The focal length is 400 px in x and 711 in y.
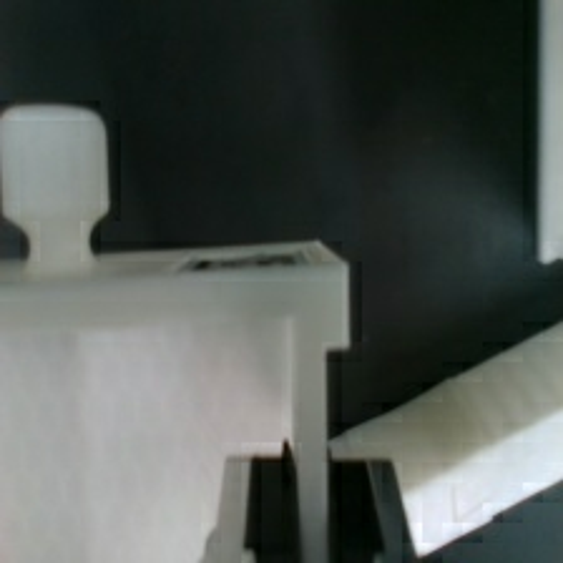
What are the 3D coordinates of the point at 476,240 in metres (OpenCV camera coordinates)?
(0.081, -0.009, 0.169)

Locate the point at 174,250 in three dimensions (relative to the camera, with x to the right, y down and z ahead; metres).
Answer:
(-0.043, -0.006, 0.152)

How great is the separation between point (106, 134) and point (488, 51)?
143 millimetres

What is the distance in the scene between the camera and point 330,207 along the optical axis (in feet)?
0.516

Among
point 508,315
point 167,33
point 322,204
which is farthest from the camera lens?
point 508,315

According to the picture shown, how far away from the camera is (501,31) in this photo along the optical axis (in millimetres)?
152

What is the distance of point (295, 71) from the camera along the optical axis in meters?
0.145

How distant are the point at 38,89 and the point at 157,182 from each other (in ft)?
0.135

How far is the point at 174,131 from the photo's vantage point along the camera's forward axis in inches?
5.64

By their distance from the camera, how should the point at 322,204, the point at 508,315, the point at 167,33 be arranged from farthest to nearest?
the point at 508,315 > the point at 322,204 > the point at 167,33

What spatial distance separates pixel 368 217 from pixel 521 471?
0.278 feet

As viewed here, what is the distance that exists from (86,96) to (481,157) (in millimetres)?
150

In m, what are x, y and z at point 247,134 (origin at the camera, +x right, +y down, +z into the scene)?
(-0.014, -0.030, 0.147)

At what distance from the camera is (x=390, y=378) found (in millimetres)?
178

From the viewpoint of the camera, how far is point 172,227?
15.0 cm

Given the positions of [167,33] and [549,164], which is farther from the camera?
[549,164]

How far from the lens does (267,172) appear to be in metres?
0.151

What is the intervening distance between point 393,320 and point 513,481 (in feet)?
0.194

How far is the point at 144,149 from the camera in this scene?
0.469ft

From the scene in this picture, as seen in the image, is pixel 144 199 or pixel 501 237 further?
pixel 501 237

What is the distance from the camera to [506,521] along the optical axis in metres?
0.206
